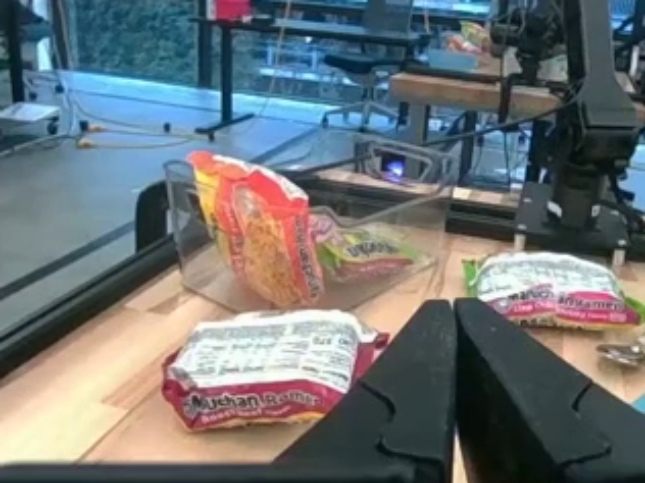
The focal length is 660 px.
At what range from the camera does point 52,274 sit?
2.677 meters

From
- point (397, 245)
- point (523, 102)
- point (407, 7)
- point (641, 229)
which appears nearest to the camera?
point (397, 245)

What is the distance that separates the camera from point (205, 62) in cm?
495.8

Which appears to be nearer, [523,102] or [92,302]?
[92,302]

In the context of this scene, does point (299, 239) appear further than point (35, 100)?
No

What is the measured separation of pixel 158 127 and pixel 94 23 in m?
1.047

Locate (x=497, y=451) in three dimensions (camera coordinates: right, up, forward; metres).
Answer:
(0.021, -0.025, 0.078)

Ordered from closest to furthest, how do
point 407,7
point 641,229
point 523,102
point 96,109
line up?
point 641,229, point 523,102, point 407,7, point 96,109

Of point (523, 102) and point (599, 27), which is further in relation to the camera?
point (523, 102)

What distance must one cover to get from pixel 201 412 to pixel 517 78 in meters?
1.831

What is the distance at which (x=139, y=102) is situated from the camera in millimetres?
5190

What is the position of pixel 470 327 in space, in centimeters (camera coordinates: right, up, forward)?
(2.1, -1.2, 9.1)

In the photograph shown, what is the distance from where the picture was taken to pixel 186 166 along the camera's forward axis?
0.544 metres

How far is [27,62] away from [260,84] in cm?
169.6

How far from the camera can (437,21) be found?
4329 millimetres

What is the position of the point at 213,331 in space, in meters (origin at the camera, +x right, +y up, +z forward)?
(-0.068, -0.057, 0.437)

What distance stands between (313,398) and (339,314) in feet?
0.219

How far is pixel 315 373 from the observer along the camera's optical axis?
37.6cm

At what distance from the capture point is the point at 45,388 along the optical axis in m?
0.452

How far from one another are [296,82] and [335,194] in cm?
413.3

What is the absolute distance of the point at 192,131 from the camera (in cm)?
473.2

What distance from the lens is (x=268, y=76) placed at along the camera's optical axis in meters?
4.844

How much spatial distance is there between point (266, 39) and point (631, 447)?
4.922 metres
